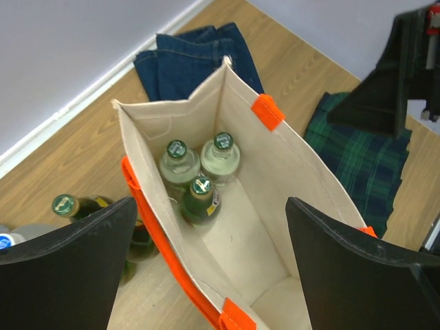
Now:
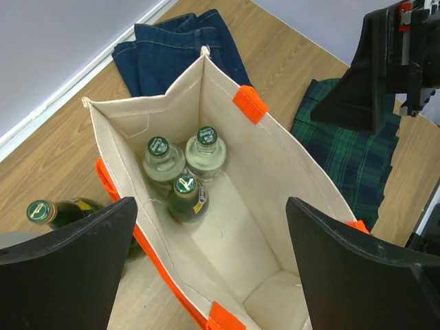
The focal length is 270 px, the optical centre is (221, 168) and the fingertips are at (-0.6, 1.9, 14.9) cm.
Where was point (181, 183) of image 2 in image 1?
[197, 184]
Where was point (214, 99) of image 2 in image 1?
[232, 106]
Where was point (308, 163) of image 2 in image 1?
[321, 170]
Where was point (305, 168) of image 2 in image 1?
[318, 175]
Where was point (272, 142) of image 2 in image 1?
[286, 149]
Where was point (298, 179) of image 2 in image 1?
[309, 186]
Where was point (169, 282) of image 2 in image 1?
[182, 278]
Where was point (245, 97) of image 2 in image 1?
[262, 105]
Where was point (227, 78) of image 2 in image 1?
[246, 86]
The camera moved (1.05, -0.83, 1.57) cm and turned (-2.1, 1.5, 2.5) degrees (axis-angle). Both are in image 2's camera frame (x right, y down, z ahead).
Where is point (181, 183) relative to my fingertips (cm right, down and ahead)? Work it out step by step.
Same point in image 1: (197, 184)
Lens distortion: small
With the camera's turn undone = (197, 184) rotated by (2.1, -1.5, -2.5) degrees = (190, 175)
Disparity in x = 190 - 181 = 9 px, too small to triangulate
Depth by eye: about 32.3 cm
Right of the camera = (x - centre x) * depth / focal length = (181 - 221) * 32.3 / 270 = -4.8 cm
Down from the camera = (y - centre y) * depth / focal length = (183 - 168) * 32.3 / 270 = 1.8 cm
Offset = (right, down, depth) - fingertips = (-4.8, 1.8, 32.3) - (-0.6, 1.9, 14.9) = (-4.2, -0.1, 17.4) cm
Between the fingers? no
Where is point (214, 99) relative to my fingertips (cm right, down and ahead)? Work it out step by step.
Same point in image 1: (232, 106)
Lens distortion: small
With the camera's turn undone = (232, 106) rotated by (2.1, -1.5, -2.5) degrees = (222, 95)
Disparity in x = 222 - 214 = 8 px, too small to triangulate
Depth by eye: about 33.9 cm
Right of the camera = (x - centre x) * depth / focal length = (214 - 221) * 33.9 / 270 = -0.9 cm
Down from the camera = (y - centre y) * depth / focal length = (99 - 168) * 33.9 / 270 = -8.7 cm
Offset = (right, down, depth) - fingertips = (-0.9, -8.7, 33.9) - (-0.6, 1.9, 14.9) = (-0.3, -10.6, 19.0) cm
Between the fingers? no
